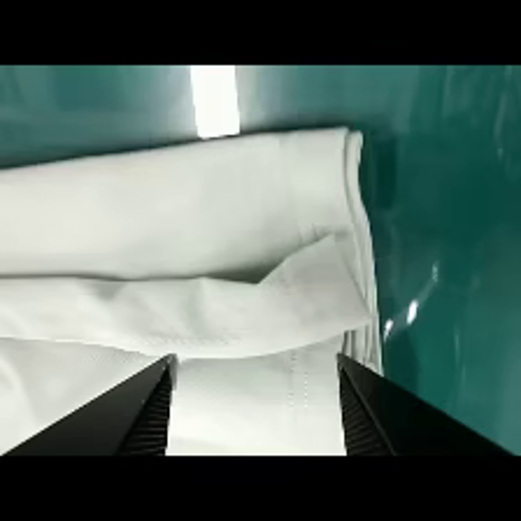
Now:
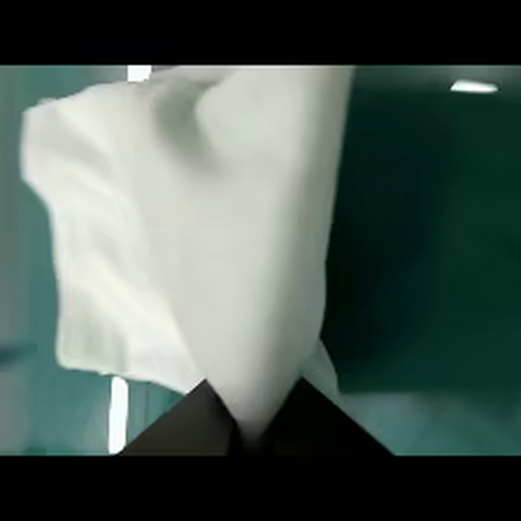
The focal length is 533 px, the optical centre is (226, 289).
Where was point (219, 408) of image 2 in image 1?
on the gripper
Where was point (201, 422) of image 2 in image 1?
on the gripper
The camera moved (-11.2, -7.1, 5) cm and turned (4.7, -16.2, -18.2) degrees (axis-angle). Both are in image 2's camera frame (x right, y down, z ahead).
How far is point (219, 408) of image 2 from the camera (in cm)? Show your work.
Match in image 1: it moves with the camera, so can't triangulate
Depth by eye ≈ 13.4 cm
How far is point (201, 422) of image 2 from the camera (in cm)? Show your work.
Match in image 1: it moves with the camera, so can't triangulate
Depth by eye ≈ 12.0 cm
